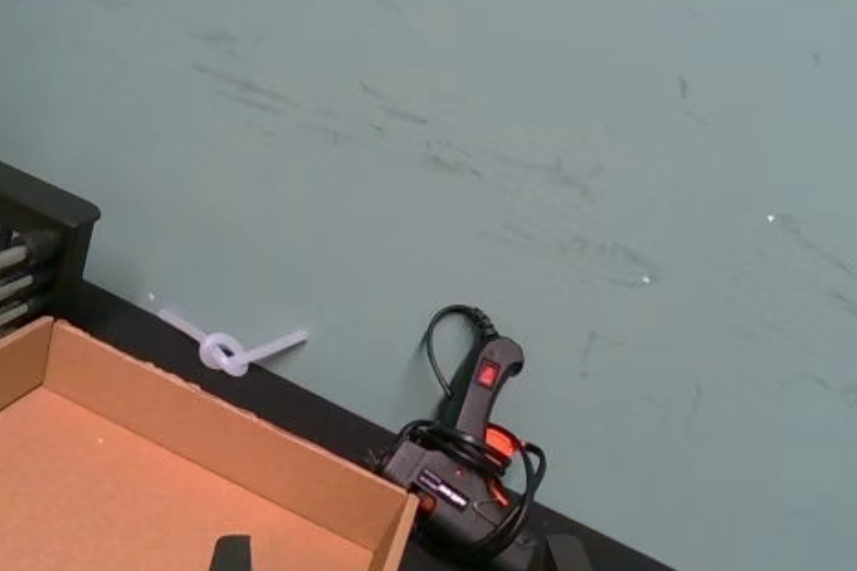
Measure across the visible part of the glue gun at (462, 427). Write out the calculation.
True size ≈ 13.5 cm
Endpoints: (459, 561), (465, 305)
Apparent size = √((465 − 459)² + (561 − 305)²) = 256 px
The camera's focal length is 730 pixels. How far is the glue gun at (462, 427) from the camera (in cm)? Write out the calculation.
Depth = focal length × true size / apparent size = 730 × 13.5 / 256 = 38.5 cm
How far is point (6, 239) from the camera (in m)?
0.35
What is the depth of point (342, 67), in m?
0.37
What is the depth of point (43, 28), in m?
0.41
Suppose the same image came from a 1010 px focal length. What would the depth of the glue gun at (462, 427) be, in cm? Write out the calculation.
Depth = focal length × true size / apparent size = 1010 × 13.5 / 256 = 53.3 cm
